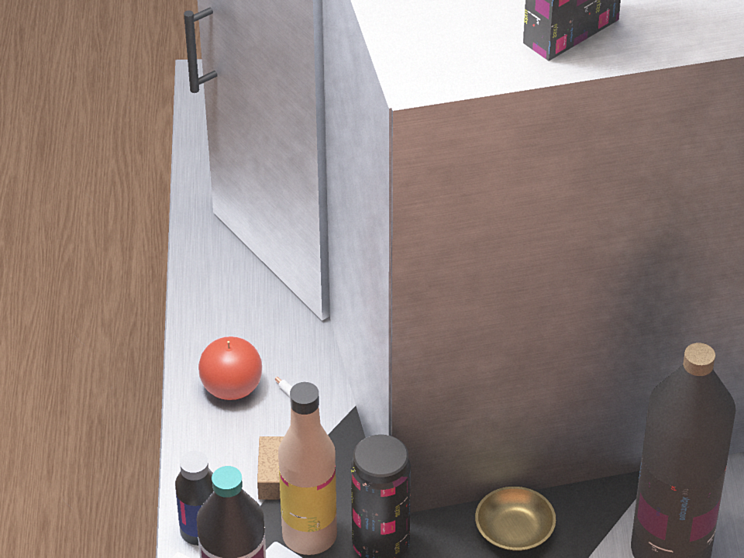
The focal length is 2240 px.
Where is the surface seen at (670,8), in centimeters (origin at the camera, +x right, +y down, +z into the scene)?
(28.7, -25.9, 215.2)

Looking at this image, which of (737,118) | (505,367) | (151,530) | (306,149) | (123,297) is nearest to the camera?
(737,118)

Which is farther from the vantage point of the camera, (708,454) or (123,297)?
(123,297)

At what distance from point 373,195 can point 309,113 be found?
0.26m

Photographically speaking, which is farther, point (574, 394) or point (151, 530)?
point (151, 530)

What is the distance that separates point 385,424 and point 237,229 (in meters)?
0.47

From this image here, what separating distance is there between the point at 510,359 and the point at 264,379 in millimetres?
394

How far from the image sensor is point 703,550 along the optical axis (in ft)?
7.85

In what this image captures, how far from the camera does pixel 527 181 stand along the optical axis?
7.068 ft

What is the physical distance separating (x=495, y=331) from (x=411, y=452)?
189mm

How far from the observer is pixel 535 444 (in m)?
2.44

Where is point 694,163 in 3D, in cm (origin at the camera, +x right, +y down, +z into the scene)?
(31.5, -11.3, 218.8)

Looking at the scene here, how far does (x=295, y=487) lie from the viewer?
2.36 meters

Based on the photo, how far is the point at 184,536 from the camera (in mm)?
2447

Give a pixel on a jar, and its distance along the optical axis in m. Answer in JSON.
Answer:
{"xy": [380, 497], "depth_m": 2.341}

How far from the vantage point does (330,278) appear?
2624 mm

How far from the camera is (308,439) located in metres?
2.32

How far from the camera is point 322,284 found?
8.646ft
